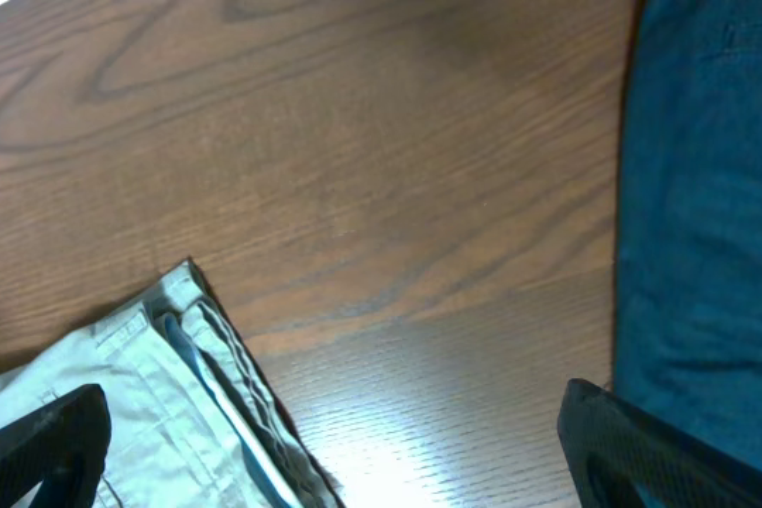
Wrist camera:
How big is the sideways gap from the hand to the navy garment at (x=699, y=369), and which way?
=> It comes to 0.212 metres to the right.
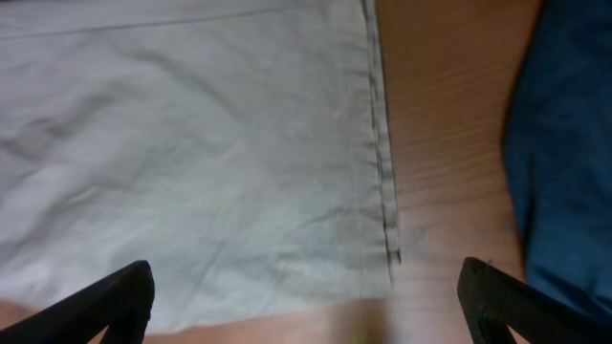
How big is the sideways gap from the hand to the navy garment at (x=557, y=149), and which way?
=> It comes to 0.157 metres to the right.
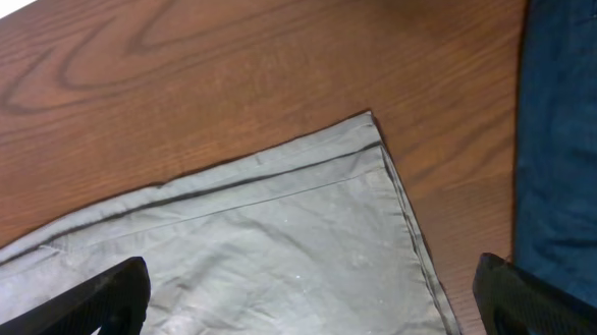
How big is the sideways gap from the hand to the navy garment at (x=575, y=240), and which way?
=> It comes to 0.212 metres to the right.
